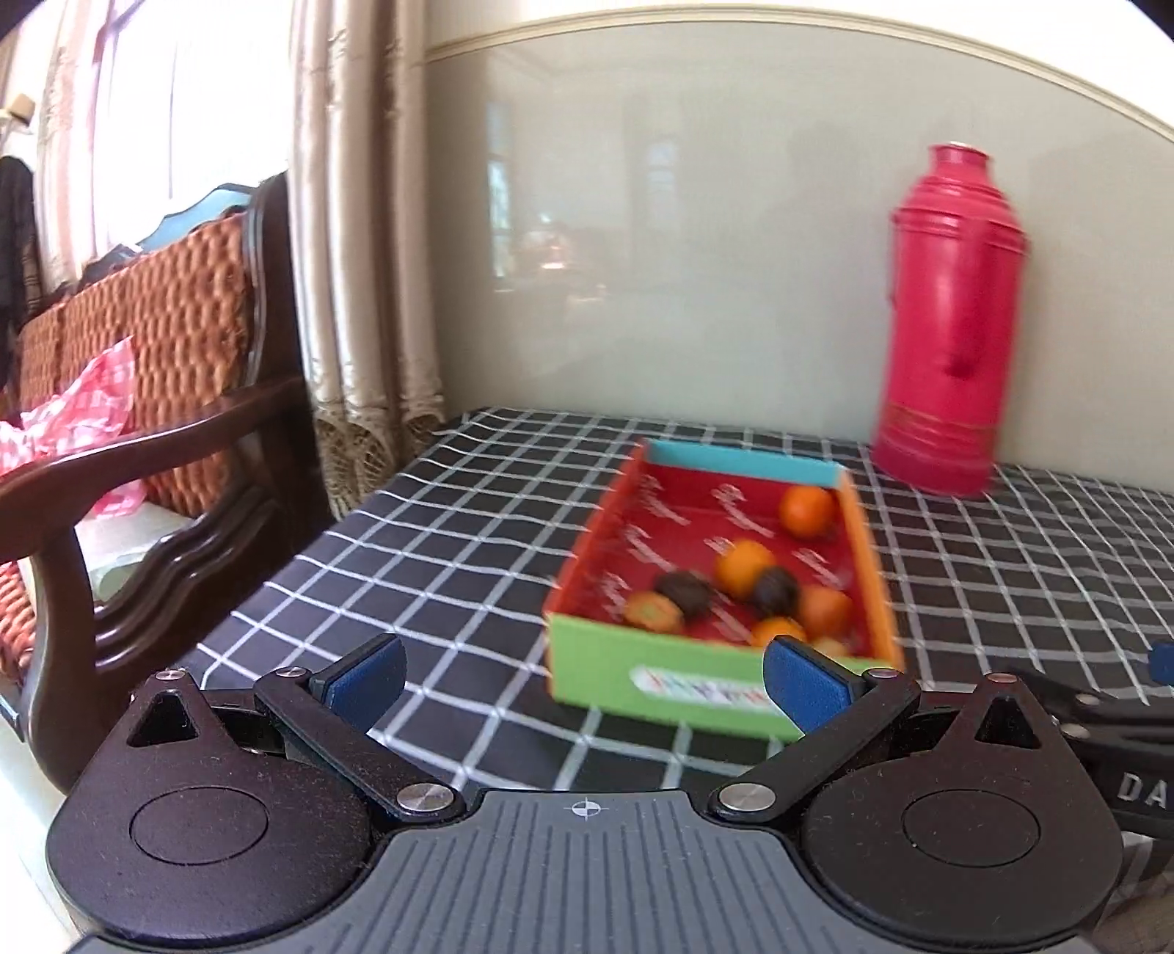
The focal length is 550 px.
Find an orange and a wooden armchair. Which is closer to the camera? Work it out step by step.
Orange: pixel (735, 571), depth ≈ 32.3 cm
Wooden armchair: pixel (221, 442), depth ≈ 56.2 cm
Depths: 32.3 < 56.2
Answer: orange
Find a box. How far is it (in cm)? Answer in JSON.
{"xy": [679, 501], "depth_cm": 44.3}
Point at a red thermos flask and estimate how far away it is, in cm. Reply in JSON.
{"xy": [960, 243], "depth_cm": 35.1}
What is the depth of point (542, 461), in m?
0.546
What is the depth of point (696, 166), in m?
0.538
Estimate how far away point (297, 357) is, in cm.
68.8
